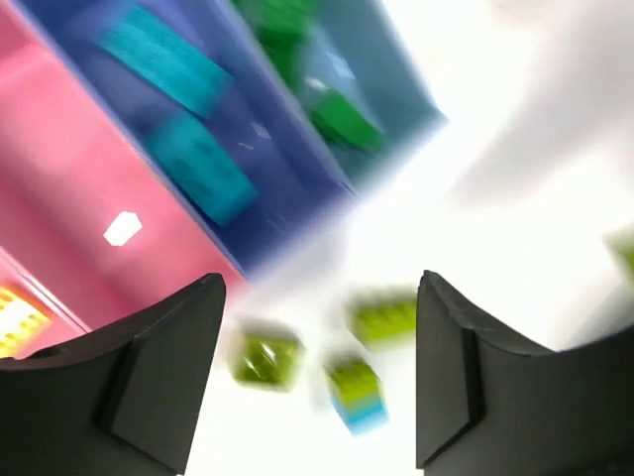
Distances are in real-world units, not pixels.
The distance from the point at column 571, row 336 to the point at column 120, row 218 is 0.449 m.
The distance from the camera to the point at column 143, row 132 is 0.243 m.
Relative to the camera, the point at column 142, row 331 sits at a depth of 0.090 m.
Looking at the point at column 120, row 218 and the point at column 562, row 171, the camera sits closer to the point at column 120, row 218.
The z-distance from the camera to the point at column 571, row 336 is 0.416 m.
